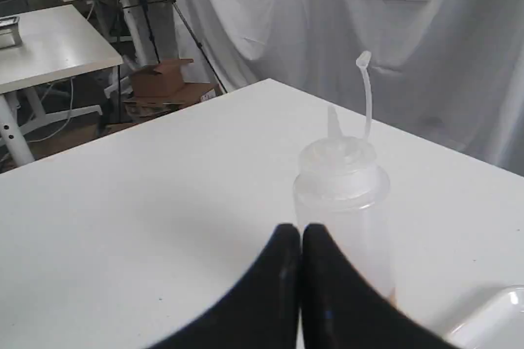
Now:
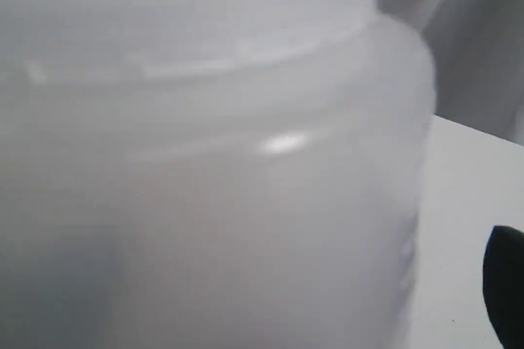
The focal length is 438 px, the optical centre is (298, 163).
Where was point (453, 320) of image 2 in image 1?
[423, 255]
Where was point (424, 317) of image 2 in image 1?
[411, 254]
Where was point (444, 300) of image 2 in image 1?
[420, 246]
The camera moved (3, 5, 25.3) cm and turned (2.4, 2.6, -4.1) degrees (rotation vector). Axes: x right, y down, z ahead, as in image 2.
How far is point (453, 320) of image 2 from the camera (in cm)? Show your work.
In image 1: (423, 255)
Lens distortion: small
Without the rotation = (423, 255) rotated by (-2.4, -2.6, 4.1) degrees = (395, 281)
Shift in x = 395 - 453 = -58 px
Pixels from centre = 395 - 298 = 97 px
Depth = (focal length · move right - pixels from centre · move ahead) / shift = (438 · 3 - 97 · 25.3) / (-58) = (1314 - 2454.1) / (-58) = -1140.1 / (-58) = 19.7 cm
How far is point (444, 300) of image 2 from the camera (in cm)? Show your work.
In image 1: (420, 246)
Lens distortion: small
Without the rotation = (420, 246) rotated by (-2.4, -2.6, 4.1) degrees = (393, 272)
Shift in x = 393 - 444 = -51 px
Pixels from centre = 393 - 298 = 95 px
Depth = (focal length · move right - pixels from centre · move ahead) / shift = (438 · 3 - 95 · 25.3) / (-51) = (1314 - 2403.5) / (-51) = -1089.5 / (-51) = 21.4 cm
